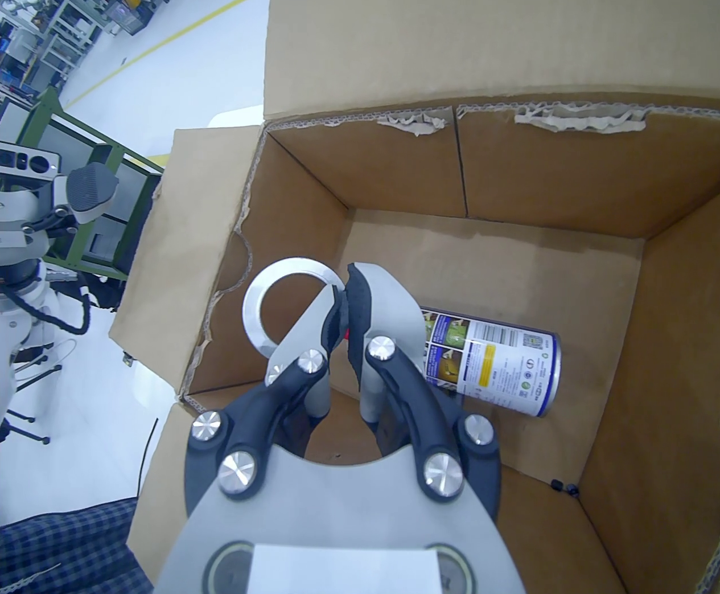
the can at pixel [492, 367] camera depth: 19.7 centimetres
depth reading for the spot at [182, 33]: 215.2 centimetres
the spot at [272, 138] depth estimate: 21.1 centimetres
